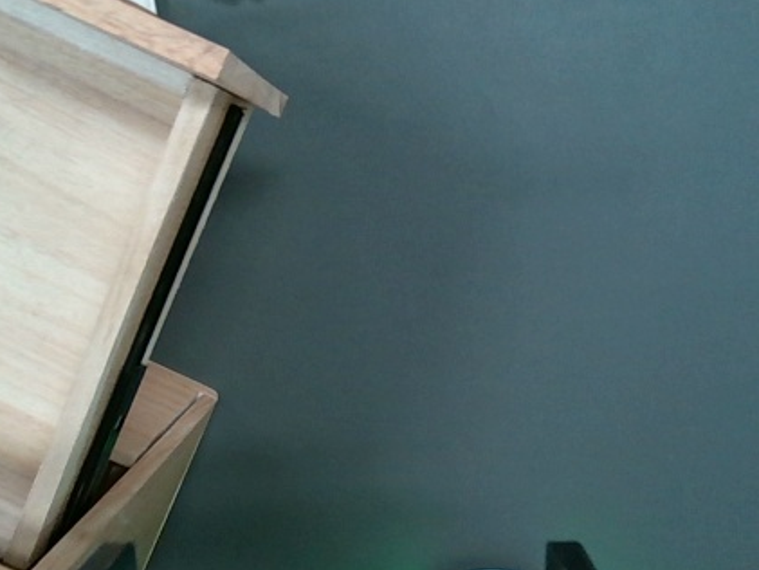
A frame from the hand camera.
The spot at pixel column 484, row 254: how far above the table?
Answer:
0.0 cm.
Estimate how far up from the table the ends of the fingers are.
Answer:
48.2 cm.
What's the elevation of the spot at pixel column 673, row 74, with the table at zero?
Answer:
0.0 cm.
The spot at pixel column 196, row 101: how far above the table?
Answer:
30.6 cm.
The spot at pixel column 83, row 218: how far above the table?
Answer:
23.8 cm.
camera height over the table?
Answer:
62.0 cm.
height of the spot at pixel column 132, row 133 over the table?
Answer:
23.7 cm.
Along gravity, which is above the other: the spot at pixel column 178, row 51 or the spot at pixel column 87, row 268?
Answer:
The spot at pixel column 178, row 51.
